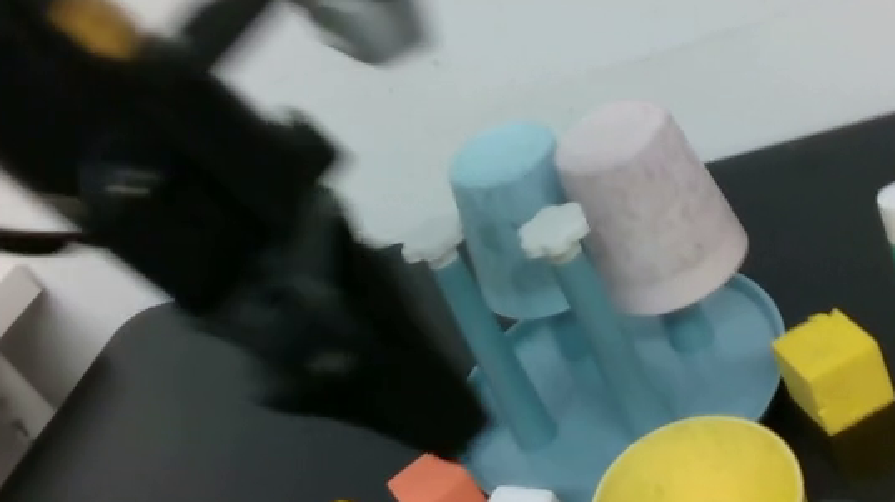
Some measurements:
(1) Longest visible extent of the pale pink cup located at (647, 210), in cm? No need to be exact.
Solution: I make the pale pink cup located at (647, 210) about 9 centimeters.
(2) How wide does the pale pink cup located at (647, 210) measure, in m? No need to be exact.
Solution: Around 0.06 meters, I'd say.
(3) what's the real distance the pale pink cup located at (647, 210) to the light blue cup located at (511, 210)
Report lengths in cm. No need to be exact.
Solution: Approximately 6 centimeters.
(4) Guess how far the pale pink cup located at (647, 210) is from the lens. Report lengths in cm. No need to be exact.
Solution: About 42 centimeters.
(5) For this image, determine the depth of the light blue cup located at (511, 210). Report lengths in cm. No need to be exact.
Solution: The depth is 43 centimeters.
